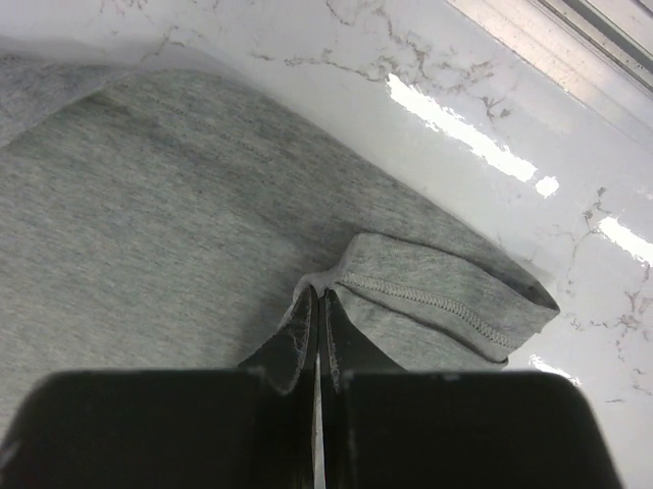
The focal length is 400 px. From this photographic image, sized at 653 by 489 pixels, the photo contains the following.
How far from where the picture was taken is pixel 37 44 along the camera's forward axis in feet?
0.443

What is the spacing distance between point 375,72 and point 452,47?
26 mm

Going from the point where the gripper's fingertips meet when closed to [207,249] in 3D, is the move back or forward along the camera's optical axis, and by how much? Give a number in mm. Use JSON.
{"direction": "forward", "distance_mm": 21}

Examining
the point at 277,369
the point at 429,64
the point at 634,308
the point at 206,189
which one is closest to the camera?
the point at 277,369

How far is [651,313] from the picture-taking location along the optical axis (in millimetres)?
178

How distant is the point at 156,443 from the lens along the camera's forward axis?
0.030m

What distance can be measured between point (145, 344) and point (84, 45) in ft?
0.436

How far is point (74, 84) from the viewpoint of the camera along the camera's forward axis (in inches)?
4.98

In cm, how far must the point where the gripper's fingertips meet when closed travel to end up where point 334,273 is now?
2.1

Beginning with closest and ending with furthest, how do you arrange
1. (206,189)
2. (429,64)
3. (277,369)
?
(277,369), (429,64), (206,189)

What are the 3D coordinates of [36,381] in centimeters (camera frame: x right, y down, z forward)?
(-15.4, 7.3, 21.0)

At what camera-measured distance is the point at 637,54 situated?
132mm

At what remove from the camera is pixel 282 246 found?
16.6 centimetres

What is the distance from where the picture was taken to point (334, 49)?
13.3cm

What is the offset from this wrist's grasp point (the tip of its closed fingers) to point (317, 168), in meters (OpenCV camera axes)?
(-0.001, -0.050, 0.001)

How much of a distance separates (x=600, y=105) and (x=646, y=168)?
3.3cm

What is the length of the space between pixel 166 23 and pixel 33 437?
0.449 ft

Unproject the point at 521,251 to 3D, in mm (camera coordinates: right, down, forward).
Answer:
(82, 2, 166)

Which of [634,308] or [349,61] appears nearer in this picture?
[349,61]

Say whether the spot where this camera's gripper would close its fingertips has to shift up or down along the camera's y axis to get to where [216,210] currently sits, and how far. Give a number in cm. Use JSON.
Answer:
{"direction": "up", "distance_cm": 3.5}

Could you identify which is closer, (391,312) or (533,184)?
(533,184)

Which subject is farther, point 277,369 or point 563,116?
point 563,116

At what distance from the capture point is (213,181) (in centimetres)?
15.4

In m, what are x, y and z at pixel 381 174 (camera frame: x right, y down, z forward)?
(0.021, -0.027, 0.150)

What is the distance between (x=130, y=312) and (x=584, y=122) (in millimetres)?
204

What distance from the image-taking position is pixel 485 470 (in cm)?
2.9
